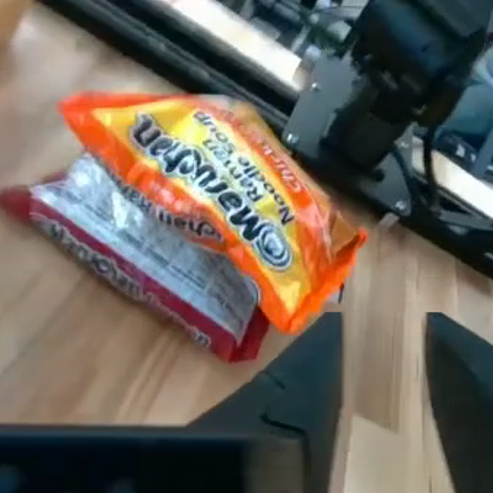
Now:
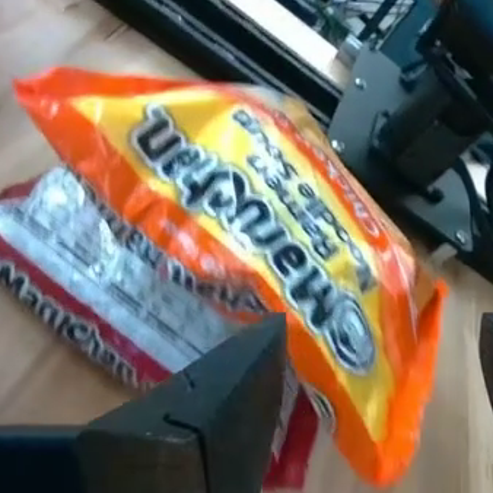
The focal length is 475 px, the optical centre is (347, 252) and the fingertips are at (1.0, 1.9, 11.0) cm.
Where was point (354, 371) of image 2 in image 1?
[274, 267]
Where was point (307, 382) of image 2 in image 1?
[241, 273]
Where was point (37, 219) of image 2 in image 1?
[71, 191]
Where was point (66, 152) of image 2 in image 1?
[89, 145]
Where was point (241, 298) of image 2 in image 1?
[202, 228]
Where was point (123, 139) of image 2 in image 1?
[124, 134]
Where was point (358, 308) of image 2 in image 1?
[278, 231]
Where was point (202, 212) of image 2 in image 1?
[175, 175]
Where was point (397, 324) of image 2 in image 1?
[312, 245]
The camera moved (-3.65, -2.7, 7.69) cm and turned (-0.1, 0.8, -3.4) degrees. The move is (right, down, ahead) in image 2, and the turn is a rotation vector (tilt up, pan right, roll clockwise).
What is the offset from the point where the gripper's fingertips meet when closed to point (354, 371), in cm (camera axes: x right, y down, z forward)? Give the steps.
Same point in image 1: (274, 267)
Lens distortion: small
Without the rotation = (274, 267) rotated by (0.1, -0.8, 3.4) degrees = (266, 262)
Parallax in y = 262 − 371 = -109 px
Pixels from centre = 262 − 252 = 10 px
Depth = (focal length × move down − pixels from centre × move ahead) / parallax = (475 × (-2.7) − 10 × 7.69) / (-109) = (-1282.5 − 76.9) / (-109) = -1359.4 / (-109) = 12.5 cm
Right of the camera = (x − centre x) × depth / focal length = (354 − 347) × 12.5 / 475 = 0.2 cm
Down from the camera = (y − centre y) × depth / focal length = (371 − 252) × 12.5 / 475 = 3.1 cm
Offset = (right, down, depth) − fingertips = (0.2, 3.1, 12.5) − (1.0, 1.9, 11.0) = (-0.8, 1.2, 1.5) cm
Between the fingers? maybe
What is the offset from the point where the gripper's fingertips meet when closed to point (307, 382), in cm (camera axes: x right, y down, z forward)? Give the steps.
Same point in image 1: (241, 273)
Lens distortion: small
Without the rotation = (241, 273) rotated by (0.1, -0.8, 3.4) degrees = (233, 266)
Parallax in y = 266 − 382 = -116 px
Pixels from centre = 266 − 252 = 14 px
Depth = (focal length × move down − pixels from centre × move ahead) / parallax = (475 × (-2.7) − 14 × 7.69) / (-116) = (-1282.5 − 107.66) / (-116) = -1390.16 / (-116) = 12.0 cm
Right of the camera = (x − centre x) × depth / focal length = (307 − 347) × 12.0 / 475 = -1.0 cm
Down from the camera = (y − centre y) × depth / focal length = (382 − 252) × 12.0 / 475 = 3.3 cm
Offset = (right, down, depth) − fingertips = (-1.0, 3.3, 12.0) − (1.0, 1.9, 11.0) = (-2.0, 1.4, 1.0) cm
Between the fingers? maybe
